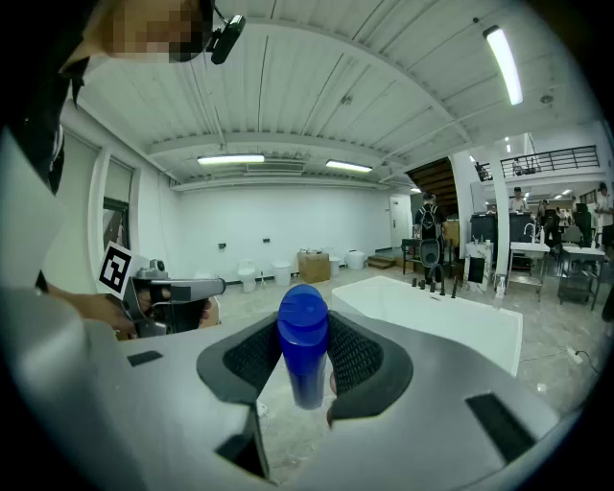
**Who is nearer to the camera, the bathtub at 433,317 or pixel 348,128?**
the bathtub at 433,317

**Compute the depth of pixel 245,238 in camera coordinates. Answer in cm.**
344.5 cm

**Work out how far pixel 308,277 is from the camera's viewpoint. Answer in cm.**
323.8 cm

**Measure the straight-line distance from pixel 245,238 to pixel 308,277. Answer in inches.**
72.2 in

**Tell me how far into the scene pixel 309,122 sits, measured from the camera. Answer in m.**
1.883 m

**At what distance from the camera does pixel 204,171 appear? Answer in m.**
2.736 m

